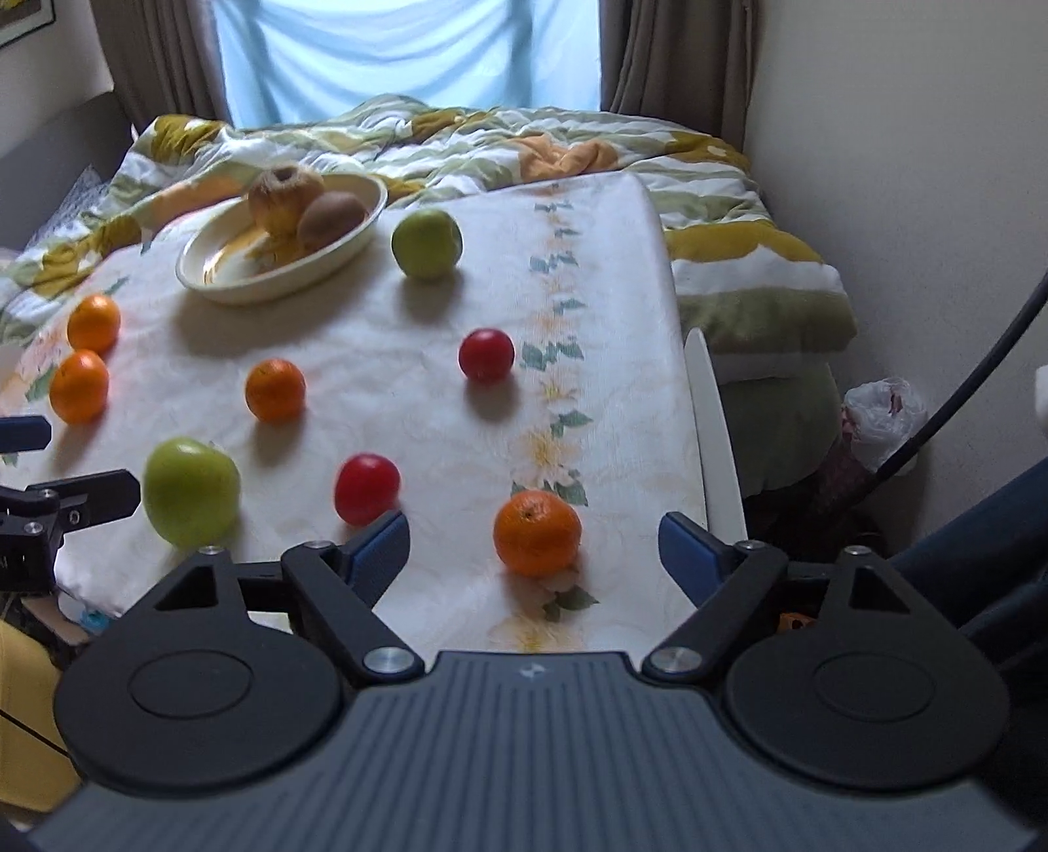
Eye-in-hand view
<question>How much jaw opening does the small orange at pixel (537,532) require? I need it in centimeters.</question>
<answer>3.5cm</answer>
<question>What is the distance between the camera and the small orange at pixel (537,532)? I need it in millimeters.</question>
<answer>180mm</answer>
